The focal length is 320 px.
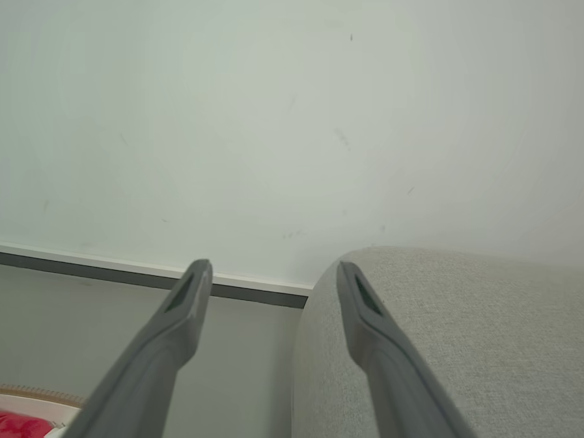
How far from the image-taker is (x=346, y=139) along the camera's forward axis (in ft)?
2.034

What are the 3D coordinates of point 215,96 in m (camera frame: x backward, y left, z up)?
(-0.595, 0.141, 0.224)

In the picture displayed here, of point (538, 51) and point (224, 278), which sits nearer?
point (538, 51)

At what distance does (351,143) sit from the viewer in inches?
24.53

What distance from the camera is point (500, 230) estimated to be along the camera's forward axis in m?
0.686

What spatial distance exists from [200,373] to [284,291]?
10.65 inches

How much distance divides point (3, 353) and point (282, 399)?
55.3 cm

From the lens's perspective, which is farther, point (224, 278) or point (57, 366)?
point (224, 278)

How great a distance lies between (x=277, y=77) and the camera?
22.81 inches

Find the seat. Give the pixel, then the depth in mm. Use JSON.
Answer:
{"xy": [513, 342], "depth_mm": 275}

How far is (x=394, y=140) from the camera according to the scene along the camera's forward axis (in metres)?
0.617

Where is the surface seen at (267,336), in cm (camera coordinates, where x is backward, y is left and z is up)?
(-70.0, 5.8, -27.0)

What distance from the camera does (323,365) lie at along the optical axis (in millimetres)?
325

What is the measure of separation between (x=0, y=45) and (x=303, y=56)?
1.838 ft

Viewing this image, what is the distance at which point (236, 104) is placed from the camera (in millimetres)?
599

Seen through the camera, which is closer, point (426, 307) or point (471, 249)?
point (426, 307)

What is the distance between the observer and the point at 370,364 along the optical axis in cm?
7.6

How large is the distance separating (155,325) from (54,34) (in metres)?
0.714
